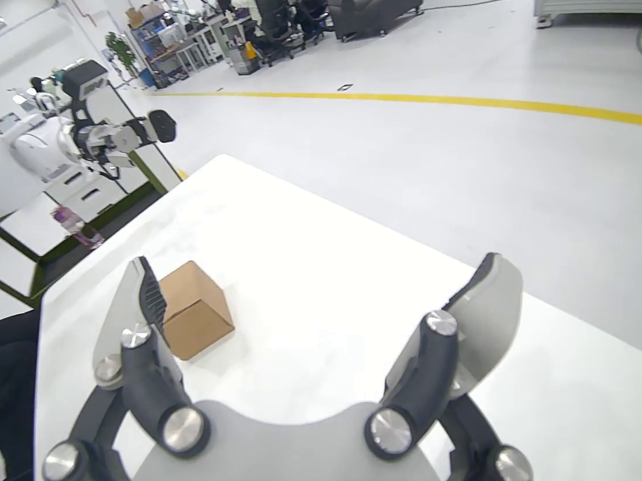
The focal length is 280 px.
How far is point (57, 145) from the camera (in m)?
0.447
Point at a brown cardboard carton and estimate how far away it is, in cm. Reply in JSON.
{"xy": [197, 314], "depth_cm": 33.9}
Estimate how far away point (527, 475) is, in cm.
5.6
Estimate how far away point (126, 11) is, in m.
3.830
